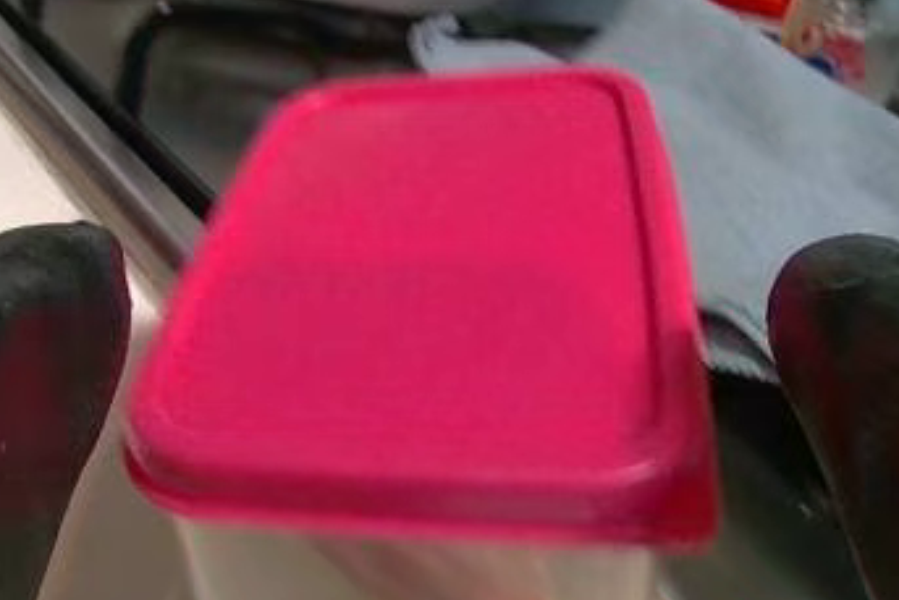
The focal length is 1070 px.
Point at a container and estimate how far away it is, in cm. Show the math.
Pixel: (428, 410)
Edges: (124, 433), (714, 433)
Size in the image = 714 - 124 = 590 px
Physical size ≈ 6.1 cm
Depth = focal length * physical size / size in the image = 1070 * 6.1 / 590 = 11.1 cm
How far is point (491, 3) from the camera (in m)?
0.429
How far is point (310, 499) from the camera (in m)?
0.107
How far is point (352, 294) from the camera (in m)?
0.132
